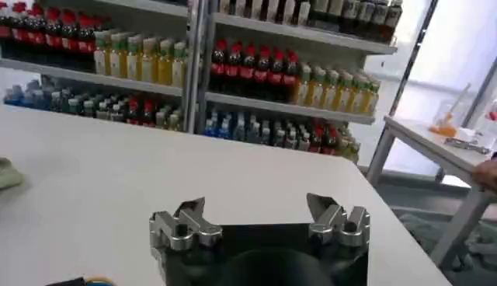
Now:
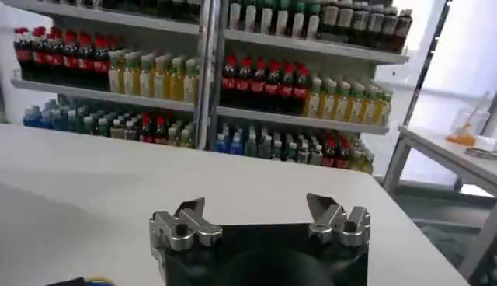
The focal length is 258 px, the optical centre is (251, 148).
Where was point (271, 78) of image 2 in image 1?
[260, 64]
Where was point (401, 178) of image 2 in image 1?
[385, 167]
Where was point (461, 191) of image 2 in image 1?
[443, 182]
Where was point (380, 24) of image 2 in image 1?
[371, 13]
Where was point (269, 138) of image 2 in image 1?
[258, 125]
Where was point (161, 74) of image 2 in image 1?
[149, 57]
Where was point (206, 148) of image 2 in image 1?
[194, 133]
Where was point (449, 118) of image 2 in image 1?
[432, 109]
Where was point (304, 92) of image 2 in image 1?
[293, 79]
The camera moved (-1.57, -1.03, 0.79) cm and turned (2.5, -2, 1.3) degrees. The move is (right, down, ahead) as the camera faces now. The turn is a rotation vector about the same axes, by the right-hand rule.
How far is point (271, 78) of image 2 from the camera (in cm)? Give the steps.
Same point in image 1: (260, 64)
Lens distortion: small
Corrected for the turn = (260, 64) rotated by (-2.5, 2, -1.3) degrees = (267, 76)
Disparity in x = 267 - 271 = -4 px, too small to triangulate
Estimated depth: about 125.5 cm
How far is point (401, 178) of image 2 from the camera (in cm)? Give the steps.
Same point in image 1: (385, 167)
Lens distortion: small
Corrected for the turn = (385, 167) rotated by (-2.5, 2, -1.3) degrees = (398, 176)
Disparity in x = 398 - 401 = -3 px, too small to triangulate
Estimated depth: about 216.3 cm
